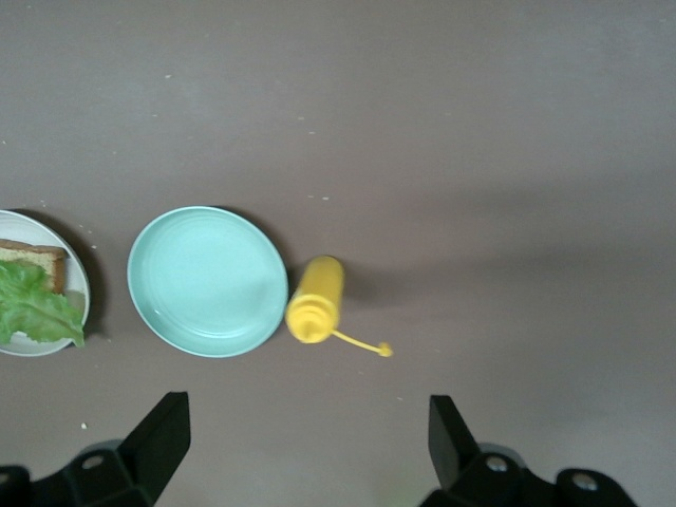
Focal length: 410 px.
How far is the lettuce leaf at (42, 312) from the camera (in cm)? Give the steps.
Real size ≈ 9.1 cm
Edge pixels: (42, 268), (42, 341)
Apparent size = 341 − 268 = 73 px
Depth = focal length × real size / apparent size = 410 × 9.1 / 73 = 51.1 cm
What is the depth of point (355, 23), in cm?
43.4
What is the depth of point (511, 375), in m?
0.547
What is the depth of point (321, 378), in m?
0.563
